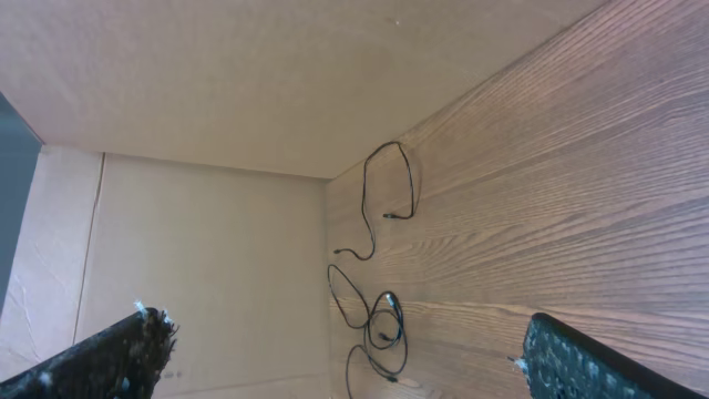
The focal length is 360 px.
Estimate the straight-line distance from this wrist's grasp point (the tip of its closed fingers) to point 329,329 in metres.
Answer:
1.11

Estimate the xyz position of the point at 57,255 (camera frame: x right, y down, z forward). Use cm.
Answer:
(-72.7, 14.2, 87.9)

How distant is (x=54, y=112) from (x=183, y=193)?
37.5cm

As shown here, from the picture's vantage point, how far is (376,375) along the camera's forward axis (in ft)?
2.88

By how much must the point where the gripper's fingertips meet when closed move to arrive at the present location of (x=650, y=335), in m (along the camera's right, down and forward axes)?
(0.326, 0.115, 0.293)

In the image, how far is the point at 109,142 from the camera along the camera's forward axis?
881mm

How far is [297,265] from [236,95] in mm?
630

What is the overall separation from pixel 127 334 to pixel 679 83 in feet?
1.72

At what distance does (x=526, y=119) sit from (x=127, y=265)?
0.99m

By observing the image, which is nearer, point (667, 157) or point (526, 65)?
point (667, 157)

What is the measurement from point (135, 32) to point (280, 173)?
661 millimetres

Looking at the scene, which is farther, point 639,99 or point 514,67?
point 514,67

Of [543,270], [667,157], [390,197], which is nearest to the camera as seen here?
[667,157]

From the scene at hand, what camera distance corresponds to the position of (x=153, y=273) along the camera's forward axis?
3.170 ft

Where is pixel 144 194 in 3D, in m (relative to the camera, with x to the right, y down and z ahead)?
(-0.576, -0.010, 0.996)

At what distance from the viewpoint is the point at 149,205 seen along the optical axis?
99.5 centimetres

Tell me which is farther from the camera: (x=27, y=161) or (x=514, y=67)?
(x=27, y=161)

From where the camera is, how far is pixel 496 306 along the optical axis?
0.57m

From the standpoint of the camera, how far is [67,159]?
92.7 centimetres

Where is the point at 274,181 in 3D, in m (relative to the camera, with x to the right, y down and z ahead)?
(-0.251, -0.055, 1.172)

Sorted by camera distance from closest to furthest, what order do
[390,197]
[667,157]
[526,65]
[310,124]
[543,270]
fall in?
[667,157], [543,270], [526,65], [310,124], [390,197]

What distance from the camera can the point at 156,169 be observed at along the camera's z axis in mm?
1021

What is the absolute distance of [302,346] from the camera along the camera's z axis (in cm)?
109.9

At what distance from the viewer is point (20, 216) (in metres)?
0.86

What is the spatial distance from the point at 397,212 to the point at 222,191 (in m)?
0.56

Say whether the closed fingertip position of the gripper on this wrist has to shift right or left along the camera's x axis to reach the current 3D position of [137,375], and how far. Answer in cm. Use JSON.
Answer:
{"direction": "left", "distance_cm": 4.8}

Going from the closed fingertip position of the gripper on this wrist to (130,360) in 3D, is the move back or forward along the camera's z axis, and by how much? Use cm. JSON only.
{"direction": "back", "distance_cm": 1.8}
